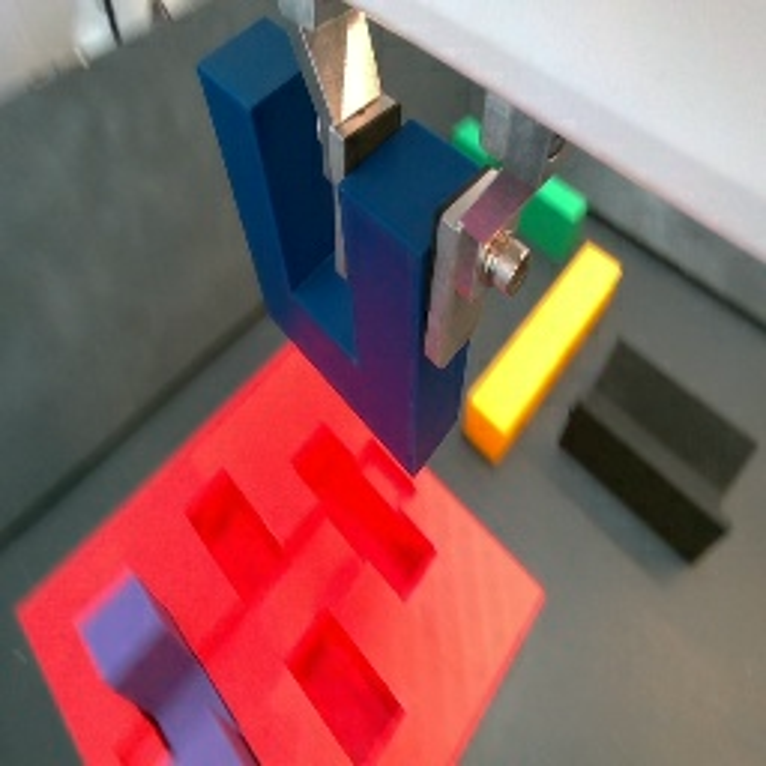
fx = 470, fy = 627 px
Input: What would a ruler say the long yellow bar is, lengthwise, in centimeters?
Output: Looks like 20.3 cm.
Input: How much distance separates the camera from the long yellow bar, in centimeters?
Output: It's 38.6 cm away.
